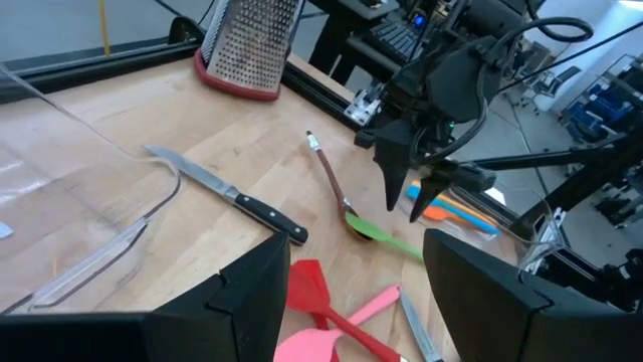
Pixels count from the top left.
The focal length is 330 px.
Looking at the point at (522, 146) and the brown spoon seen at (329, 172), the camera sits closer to the brown spoon seen at (329, 172).
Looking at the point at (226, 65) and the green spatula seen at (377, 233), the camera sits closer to the green spatula seen at (377, 233).
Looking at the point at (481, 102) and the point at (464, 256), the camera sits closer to the point at (464, 256).
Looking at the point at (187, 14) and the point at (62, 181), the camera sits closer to the point at (62, 181).
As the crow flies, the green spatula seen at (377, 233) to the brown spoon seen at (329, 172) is 121 mm.
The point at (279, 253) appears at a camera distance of 89 mm.
